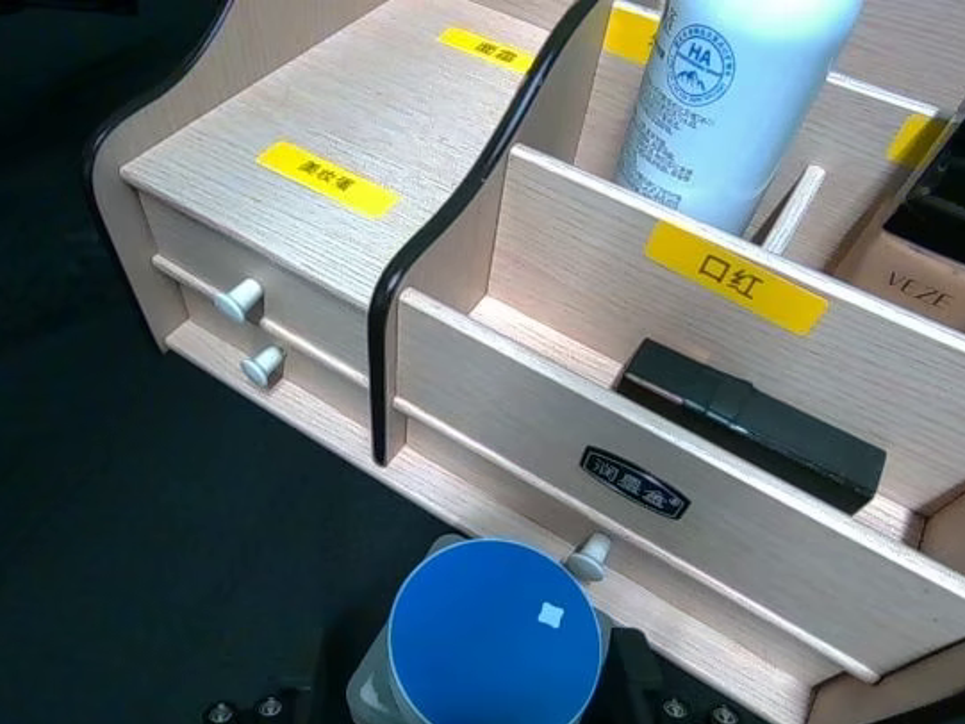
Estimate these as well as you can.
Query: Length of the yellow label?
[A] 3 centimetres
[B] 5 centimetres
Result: [B] 5 centimetres
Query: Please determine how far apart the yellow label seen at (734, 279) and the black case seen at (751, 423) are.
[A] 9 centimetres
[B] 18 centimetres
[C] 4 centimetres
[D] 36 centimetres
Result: [C] 4 centimetres
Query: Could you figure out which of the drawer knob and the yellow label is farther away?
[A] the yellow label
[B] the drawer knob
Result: [B] the drawer knob
